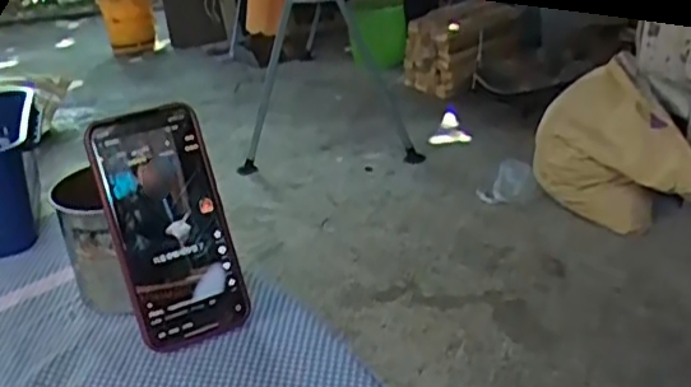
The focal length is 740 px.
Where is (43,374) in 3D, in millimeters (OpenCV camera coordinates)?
(-200, 120, 489)

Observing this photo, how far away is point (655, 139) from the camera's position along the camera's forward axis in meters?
2.035

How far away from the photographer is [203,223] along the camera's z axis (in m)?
0.517

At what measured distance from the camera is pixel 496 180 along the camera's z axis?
235.7cm

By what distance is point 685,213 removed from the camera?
218.6 cm

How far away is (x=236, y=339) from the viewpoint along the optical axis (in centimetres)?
51.1

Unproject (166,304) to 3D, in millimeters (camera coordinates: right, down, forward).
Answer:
(-122, 76, 501)

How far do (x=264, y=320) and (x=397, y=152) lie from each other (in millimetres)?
2298

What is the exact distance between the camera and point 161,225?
1.659ft

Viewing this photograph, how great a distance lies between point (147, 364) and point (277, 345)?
8.7 centimetres

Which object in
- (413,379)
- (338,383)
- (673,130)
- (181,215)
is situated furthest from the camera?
(673,130)

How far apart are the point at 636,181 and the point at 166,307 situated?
6.116 feet

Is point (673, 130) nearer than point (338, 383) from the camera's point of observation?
No

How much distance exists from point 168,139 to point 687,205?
2.019 metres

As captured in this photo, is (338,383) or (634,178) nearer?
(338,383)

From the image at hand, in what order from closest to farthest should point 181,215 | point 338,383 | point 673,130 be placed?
point 338,383 → point 181,215 → point 673,130

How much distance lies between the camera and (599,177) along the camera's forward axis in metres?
2.193

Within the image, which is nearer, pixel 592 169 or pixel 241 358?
pixel 241 358

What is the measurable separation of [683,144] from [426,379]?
1.061 metres

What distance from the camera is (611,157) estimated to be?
2175mm

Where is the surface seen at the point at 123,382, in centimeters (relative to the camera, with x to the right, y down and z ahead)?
(-14.3, 12.2, 47.6)

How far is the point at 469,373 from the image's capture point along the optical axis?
5.287 ft

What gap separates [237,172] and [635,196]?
143.6 cm
